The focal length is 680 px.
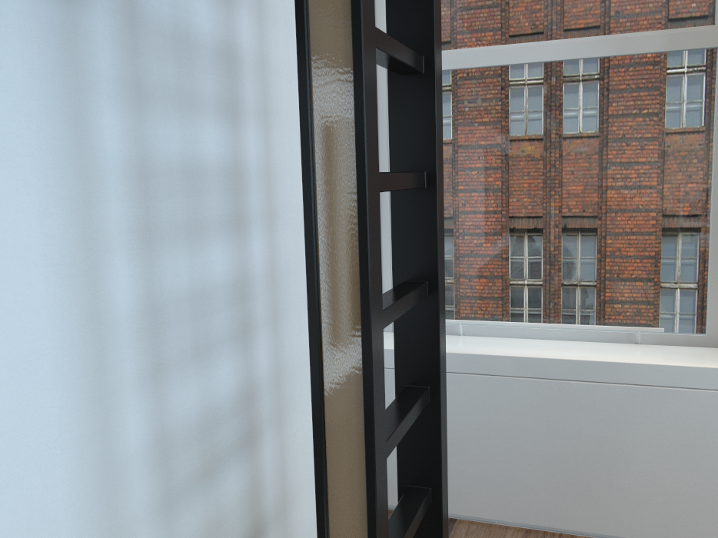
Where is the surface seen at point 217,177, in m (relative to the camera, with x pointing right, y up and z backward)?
(-0.35, 0.23, -1.71)

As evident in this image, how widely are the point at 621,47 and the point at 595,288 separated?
93 cm

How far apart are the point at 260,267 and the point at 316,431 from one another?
78 centimetres

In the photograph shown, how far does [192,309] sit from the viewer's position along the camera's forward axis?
1610 mm

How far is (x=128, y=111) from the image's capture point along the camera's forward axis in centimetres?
138

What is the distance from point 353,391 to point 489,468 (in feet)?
5.26

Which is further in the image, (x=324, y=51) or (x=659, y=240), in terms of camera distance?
(x=659, y=240)

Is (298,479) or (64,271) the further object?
(298,479)

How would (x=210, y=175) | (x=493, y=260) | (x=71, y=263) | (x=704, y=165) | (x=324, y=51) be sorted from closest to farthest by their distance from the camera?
(x=324, y=51), (x=71, y=263), (x=210, y=175), (x=704, y=165), (x=493, y=260)

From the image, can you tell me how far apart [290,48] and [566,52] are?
1.16 m

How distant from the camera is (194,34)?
160 cm

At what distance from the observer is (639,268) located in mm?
2668

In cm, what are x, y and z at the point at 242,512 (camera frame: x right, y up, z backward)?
(-32, -66, -185)

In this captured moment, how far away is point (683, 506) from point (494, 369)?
0.80 metres

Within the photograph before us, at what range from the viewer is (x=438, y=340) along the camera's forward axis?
1.69 m

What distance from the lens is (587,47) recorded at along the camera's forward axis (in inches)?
103

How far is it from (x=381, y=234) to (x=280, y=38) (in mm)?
1145

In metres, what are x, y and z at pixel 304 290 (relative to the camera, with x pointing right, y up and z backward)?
(-0.18, -0.07, -2.23)

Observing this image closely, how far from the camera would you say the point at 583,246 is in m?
2.73

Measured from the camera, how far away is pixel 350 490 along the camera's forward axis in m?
1.25

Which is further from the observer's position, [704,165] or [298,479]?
[704,165]

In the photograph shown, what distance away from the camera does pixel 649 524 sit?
8.08 ft

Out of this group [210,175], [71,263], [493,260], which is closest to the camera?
[71,263]
